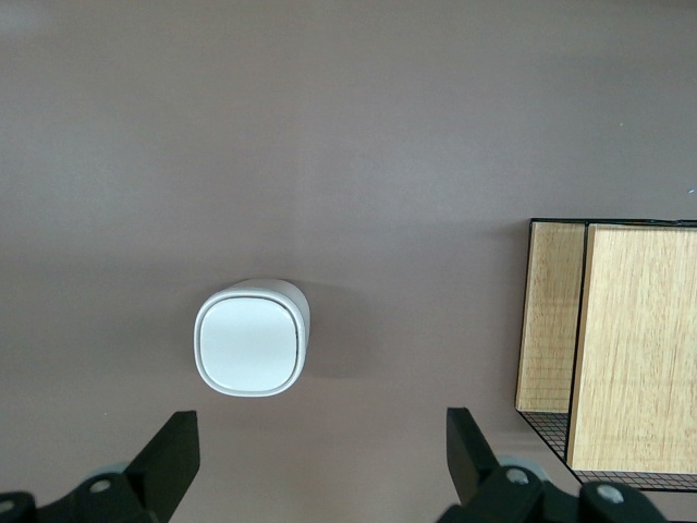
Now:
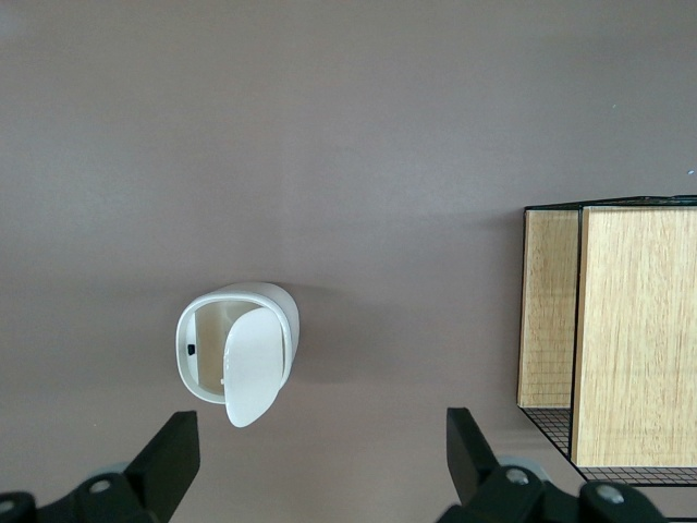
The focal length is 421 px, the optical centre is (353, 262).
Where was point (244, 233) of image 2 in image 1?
[259, 233]
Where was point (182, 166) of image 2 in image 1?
[201, 164]
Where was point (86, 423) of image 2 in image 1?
[97, 410]
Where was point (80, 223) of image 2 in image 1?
[98, 216]
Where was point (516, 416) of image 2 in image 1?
[514, 419]
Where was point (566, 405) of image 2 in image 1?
[563, 410]
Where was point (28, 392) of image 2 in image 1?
[42, 378]
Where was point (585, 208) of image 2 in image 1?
[591, 225]
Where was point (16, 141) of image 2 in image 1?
[40, 133]
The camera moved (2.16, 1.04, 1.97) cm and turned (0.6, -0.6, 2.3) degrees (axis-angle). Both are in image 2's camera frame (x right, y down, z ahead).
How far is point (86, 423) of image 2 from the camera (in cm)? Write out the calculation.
Match in image 1: (97, 410)
Lens distortion: small
Corrected for the turn = (97, 410) rotated by (-0.6, 0.6, -2.3) degrees = (108, 424)
Shift in x = 108 - 86 = 22 px
Pixels from centre = 108 - 353 = -245 px
Depth = (focal length × move right - pixels from centre × move ahead) / shift = (421 × 2.16 - (-245) × 1.97) / 22 = (909.36 - (-482.65)) / 22 = 1392.01 / 22 = 63.3 cm
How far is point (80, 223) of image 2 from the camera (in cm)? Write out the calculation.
Match in image 1: (98, 216)
Lens distortion: small
Corrected for the turn = (98, 216) rotated by (-0.6, 0.6, -2.3) degrees = (103, 231)
Shift in x = 103 - 80 = 23 px
Pixels from centre = 103 - 353 = -250 px
Depth = (focal length × move right - pixels from centre × move ahead) / shift = (421 × 2.16 - (-250) × 1.97) / 23 = (909.36 - (-492.5)) / 23 = 1401.86 / 23 = 61.0 cm
